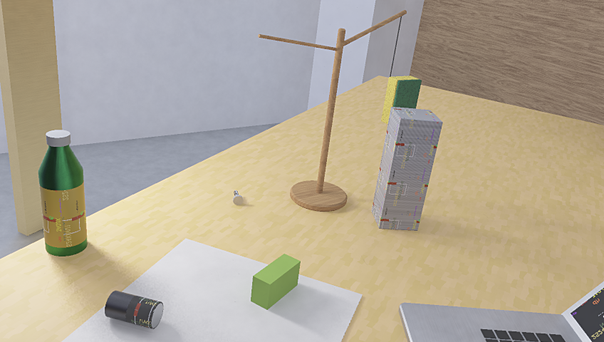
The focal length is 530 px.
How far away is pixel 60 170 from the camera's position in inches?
27.92

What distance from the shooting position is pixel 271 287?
27.04 inches

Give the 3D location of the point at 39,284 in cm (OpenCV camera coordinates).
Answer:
(-34.7, 15.0, 69.5)

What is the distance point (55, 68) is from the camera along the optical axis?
81.43 inches

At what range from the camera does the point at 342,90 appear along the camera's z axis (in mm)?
2932

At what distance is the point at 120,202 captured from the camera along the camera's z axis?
0.919m

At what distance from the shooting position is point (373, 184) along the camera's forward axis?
1111 mm

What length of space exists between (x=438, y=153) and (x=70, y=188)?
2.969 ft

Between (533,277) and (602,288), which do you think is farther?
(533,277)

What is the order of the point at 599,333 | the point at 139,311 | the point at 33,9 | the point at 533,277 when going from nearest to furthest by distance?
the point at 139,311, the point at 599,333, the point at 533,277, the point at 33,9

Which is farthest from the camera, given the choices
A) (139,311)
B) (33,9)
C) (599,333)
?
(33,9)

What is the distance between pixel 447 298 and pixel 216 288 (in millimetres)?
335

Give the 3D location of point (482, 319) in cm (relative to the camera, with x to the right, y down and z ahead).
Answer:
(24.6, 20.2, 71.6)

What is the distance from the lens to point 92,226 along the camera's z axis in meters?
0.838

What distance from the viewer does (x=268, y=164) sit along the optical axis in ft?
3.755

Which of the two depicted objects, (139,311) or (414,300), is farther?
(414,300)

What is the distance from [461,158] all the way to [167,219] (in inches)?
30.45

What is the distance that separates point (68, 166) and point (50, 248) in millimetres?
130

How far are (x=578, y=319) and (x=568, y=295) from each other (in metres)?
0.100

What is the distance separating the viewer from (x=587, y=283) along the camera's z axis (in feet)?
2.800

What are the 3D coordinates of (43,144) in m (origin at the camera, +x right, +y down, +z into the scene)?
(-1.041, -0.105, 2.119)

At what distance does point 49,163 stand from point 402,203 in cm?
56.2

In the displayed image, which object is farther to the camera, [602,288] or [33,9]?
[33,9]
